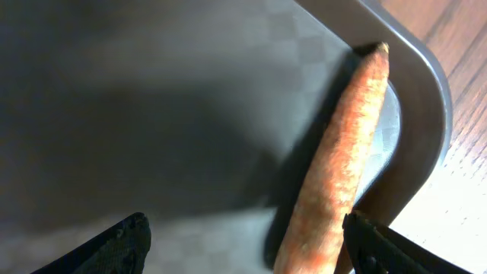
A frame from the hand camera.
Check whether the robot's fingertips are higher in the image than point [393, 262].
Yep.

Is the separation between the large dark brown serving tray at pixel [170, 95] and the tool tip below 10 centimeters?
Yep

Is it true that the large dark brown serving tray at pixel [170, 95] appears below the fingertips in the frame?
Nope.

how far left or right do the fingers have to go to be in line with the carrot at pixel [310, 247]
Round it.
3 centimeters to the right, more or less.

